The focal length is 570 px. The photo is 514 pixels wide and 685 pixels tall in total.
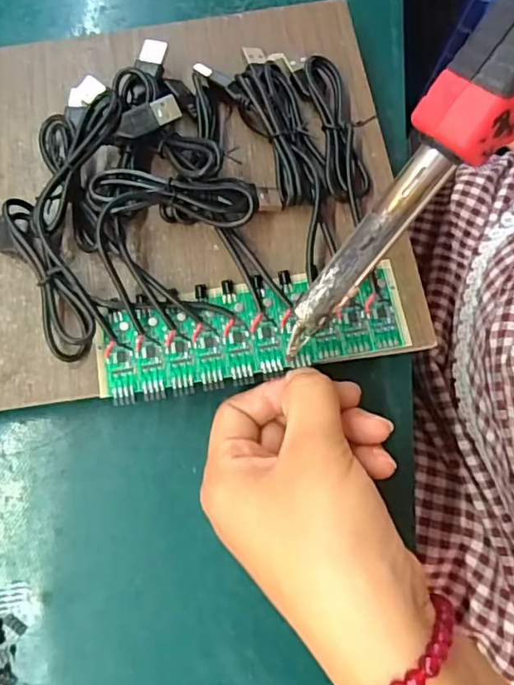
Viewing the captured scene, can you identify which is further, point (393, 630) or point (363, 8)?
point (363, 8)

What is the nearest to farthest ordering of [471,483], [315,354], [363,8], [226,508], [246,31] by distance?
1. [226,508]
2. [315,354]
3. [246,31]
4. [363,8]
5. [471,483]

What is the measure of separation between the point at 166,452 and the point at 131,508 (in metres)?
0.03

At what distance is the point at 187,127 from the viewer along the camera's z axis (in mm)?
285

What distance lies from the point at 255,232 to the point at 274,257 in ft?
0.05

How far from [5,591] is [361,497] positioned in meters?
0.17

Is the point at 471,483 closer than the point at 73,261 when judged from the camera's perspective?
No

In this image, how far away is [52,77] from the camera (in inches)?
11.44

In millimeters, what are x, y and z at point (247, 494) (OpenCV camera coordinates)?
(-4, 55, 223)

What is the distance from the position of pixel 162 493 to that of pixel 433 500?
18.1 cm

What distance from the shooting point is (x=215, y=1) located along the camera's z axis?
33.7 centimetres

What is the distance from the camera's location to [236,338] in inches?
10.35

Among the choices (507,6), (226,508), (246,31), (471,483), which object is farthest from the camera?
(471,483)

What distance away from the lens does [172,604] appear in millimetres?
272

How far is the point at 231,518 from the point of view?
0.738ft

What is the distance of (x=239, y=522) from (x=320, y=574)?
3.6cm

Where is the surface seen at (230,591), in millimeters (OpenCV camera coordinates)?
(-13, 110, 274)

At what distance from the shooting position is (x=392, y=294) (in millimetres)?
267

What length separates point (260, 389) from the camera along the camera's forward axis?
0.857 ft

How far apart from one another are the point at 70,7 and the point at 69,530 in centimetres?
30.9

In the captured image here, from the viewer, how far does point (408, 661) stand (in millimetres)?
190

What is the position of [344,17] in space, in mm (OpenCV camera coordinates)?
(49, -183, 299)

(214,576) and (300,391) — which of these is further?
(214,576)
